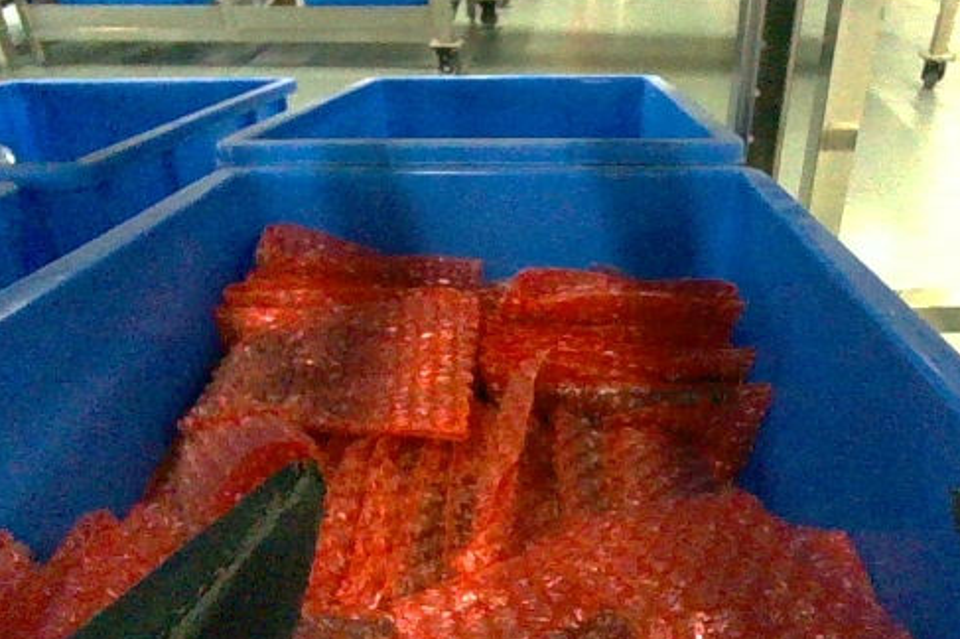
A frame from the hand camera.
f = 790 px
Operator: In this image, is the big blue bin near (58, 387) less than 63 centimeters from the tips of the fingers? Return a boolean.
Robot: true
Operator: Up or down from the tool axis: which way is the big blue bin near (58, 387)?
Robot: down
